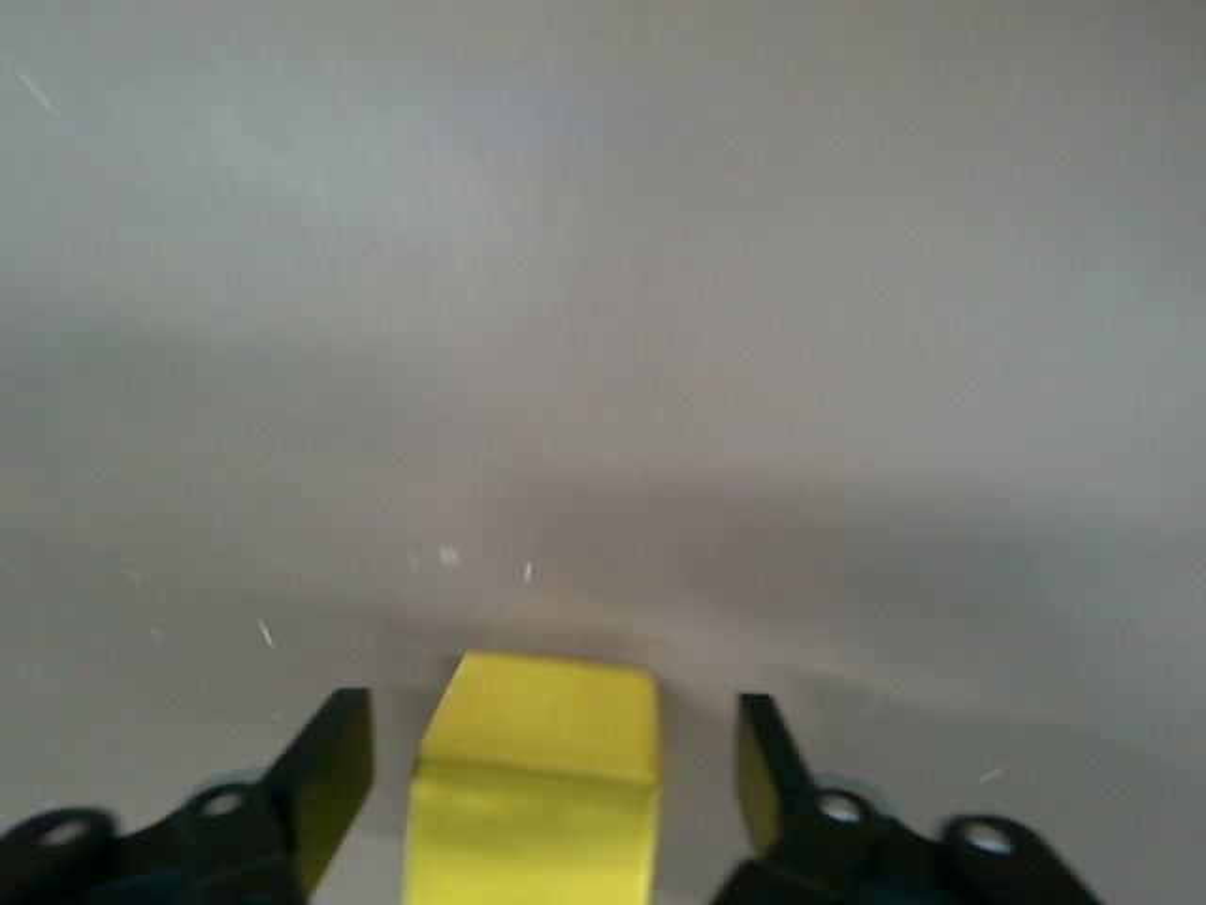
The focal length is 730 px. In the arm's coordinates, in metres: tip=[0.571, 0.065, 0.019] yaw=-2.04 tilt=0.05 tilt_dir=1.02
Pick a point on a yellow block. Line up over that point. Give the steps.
Yellow block: pixel (537, 773)
Where the gripper would land: (559, 721)
Error right in the image ≈ -0.002 m
Error up in the image ≈ 0.001 m
Image right, in the arm's axes = (cos(yaw), sin(yaw)) = (cos(-2.04), sin(-2.04)) = (-0.452, -0.892)
Image up, in the arm's axes = (-sin(yaw), cos(yaw)) = (0.892, -0.452)
Move = error right · image right + error up · image up = -0.002 · (-0.452, -0.892) + 0.001 · (0.892, -0.452) = (0.002, 0.001) m
Target = tip + move = (0.571, 0.065) + (0.002, 0.001) = (0.573, 0.066) m
Length of the move = √(0.002² + 0.001²) = 0.002 m
Lined up to begin with (within 0.02 m)? 0.002 < 0.02, so yes
